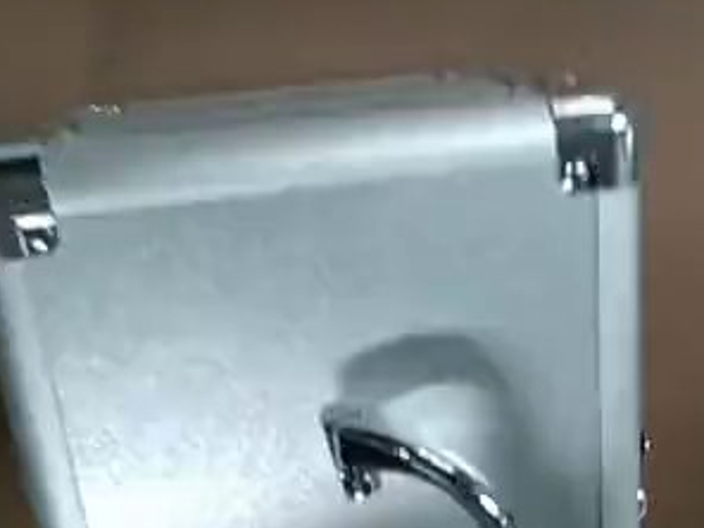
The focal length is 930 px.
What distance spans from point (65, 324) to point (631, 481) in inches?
5.78

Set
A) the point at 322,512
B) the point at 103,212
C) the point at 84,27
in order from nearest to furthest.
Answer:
the point at 103,212, the point at 322,512, the point at 84,27

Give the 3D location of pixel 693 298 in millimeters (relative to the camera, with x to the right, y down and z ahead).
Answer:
(149, 15, 396)

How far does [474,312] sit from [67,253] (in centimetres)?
9.3

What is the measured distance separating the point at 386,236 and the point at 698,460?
0.271 m

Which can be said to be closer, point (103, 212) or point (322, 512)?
point (103, 212)

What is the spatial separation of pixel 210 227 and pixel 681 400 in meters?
0.277

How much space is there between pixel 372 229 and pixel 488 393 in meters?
0.051

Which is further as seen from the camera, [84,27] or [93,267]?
[84,27]

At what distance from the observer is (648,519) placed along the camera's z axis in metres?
0.421

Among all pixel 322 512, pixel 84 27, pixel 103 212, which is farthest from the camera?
pixel 84 27

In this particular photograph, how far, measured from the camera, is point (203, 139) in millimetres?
210

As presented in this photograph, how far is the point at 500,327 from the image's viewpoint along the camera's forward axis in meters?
0.222

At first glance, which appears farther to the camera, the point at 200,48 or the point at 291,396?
the point at 200,48

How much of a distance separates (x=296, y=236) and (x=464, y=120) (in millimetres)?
46

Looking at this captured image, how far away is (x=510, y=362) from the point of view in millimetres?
224

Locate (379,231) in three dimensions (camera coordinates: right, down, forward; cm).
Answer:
(0.6, -0.7, 21.4)

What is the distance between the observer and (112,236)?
0.206 m

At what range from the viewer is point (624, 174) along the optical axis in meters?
0.216

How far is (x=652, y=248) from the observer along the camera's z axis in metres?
0.389

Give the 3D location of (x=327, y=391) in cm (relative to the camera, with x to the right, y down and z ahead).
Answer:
(-0.6, 3.1, 22.0)

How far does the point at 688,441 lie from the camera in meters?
0.413

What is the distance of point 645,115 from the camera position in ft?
1.230
